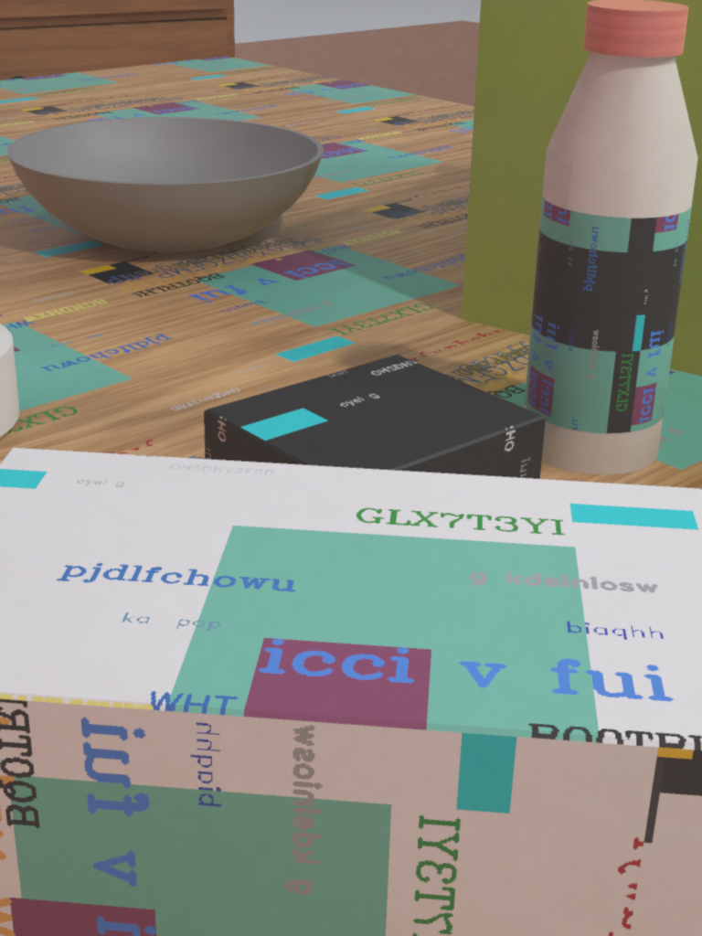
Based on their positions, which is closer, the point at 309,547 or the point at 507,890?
the point at 507,890

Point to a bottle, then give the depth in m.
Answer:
(612,243), 0.406 m

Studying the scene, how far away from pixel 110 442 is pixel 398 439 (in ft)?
0.375

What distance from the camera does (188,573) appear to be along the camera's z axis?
24.9 centimetres

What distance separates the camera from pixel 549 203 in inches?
16.40

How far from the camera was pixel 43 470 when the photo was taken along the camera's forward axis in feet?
0.944

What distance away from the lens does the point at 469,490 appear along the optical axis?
283 mm

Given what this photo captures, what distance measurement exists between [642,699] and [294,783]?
0.058 meters

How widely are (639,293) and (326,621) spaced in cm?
21.7

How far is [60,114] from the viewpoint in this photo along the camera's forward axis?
3.190 ft

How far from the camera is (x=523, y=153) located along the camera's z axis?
0.534m

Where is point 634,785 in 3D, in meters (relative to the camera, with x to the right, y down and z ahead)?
(0.045, 0.050, 0.209)

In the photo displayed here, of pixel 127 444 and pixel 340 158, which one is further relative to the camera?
pixel 340 158

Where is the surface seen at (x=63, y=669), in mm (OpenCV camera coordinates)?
(-48, 33, 220)

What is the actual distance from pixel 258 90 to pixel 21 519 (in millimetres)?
878

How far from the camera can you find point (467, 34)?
6013 millimetres

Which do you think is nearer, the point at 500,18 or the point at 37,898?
the point at 37,898

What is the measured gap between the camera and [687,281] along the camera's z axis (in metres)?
0.513
